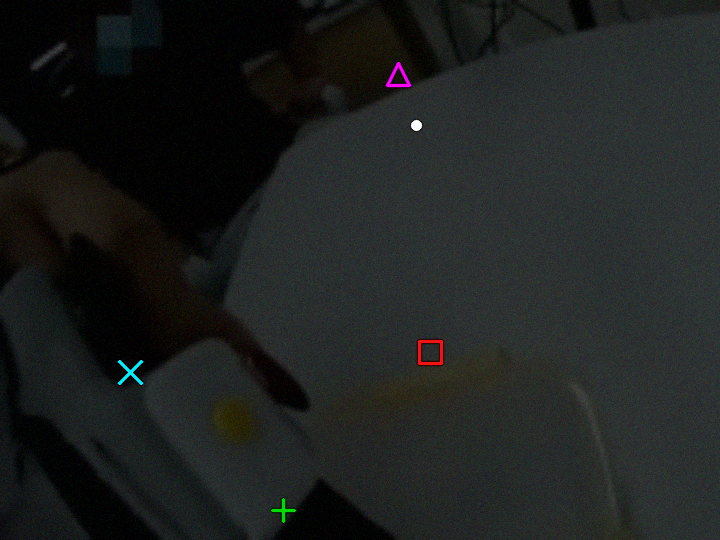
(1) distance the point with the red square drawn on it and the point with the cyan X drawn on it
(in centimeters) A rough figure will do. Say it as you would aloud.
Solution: nineteen centimetres
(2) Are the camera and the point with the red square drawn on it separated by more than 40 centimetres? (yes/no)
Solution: no
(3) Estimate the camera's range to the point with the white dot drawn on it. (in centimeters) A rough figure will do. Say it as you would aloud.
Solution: forty-four centimetres
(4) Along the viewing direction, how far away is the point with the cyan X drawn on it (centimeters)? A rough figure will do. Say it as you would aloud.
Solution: seven centimetres
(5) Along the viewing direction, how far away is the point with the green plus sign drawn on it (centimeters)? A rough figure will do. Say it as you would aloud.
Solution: seven centimetres
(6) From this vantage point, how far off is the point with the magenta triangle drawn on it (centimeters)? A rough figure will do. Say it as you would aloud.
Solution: one hundred eighty-one centimetres
